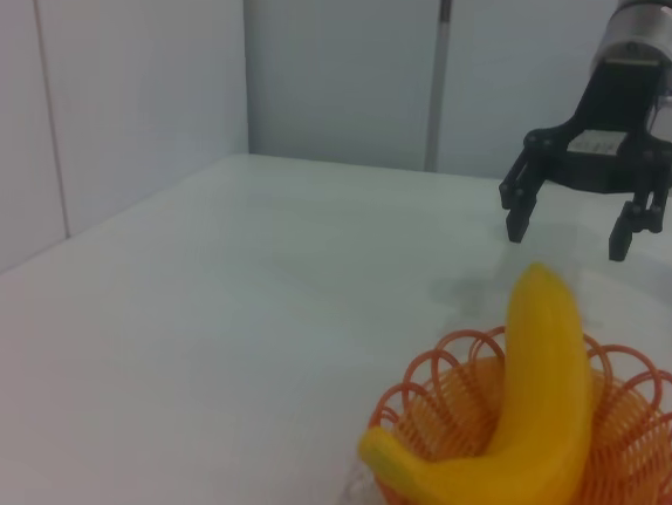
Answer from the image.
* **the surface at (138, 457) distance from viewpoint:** 15.5 inches
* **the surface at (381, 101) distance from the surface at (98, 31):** 15.6 inches
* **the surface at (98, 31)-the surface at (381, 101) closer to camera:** the surface at (98, 31)
